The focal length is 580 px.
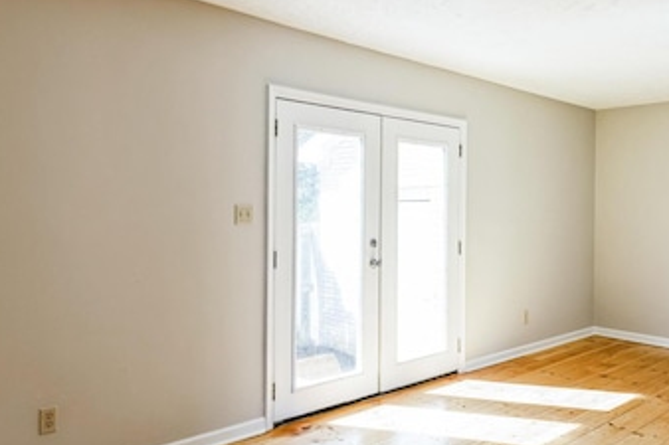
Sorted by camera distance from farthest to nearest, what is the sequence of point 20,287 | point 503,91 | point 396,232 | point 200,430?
1. point 503,91
2. point 396,232
3. point 200,430
4. point 20,287

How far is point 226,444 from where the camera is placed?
3.47 metres

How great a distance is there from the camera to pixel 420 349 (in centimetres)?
454

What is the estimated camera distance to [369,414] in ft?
12.9

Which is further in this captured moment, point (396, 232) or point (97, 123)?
point (396, 232)

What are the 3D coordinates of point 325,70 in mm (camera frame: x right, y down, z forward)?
(-46, -1021, 3904)

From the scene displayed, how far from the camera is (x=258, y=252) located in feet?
11.8

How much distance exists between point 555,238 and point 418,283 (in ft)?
6.66

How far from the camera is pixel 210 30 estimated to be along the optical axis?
3407mm

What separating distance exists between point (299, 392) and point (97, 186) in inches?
70.0

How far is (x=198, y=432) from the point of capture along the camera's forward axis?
11.2ft

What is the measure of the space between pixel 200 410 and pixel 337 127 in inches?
76.6

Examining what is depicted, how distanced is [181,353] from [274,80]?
1.71 m

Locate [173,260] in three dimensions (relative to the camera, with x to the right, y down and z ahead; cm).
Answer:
(-87, 21, 329)

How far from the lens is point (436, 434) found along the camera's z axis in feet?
11.6

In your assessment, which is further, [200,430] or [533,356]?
[533,356]

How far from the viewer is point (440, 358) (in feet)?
15.3

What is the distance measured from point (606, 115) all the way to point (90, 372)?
5.57 m

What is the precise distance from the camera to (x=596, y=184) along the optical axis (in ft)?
20.3

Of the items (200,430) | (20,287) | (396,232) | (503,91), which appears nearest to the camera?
(20,287)

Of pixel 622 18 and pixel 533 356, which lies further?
pixel 533 356

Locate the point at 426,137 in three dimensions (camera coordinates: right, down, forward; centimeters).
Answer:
(73, -66, 449)

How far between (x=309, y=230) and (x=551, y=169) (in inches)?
119
